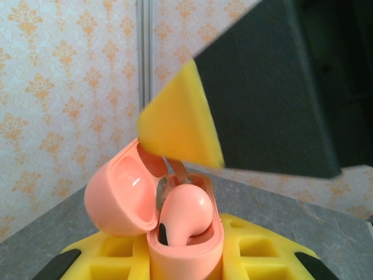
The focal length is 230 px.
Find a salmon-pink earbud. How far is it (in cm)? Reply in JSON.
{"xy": [183, 213], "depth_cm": 5.9}
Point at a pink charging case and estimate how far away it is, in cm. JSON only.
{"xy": [185, 257], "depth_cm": 5.4}
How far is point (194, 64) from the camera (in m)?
0.068
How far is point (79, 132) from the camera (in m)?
0.575
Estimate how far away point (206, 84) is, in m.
0.068
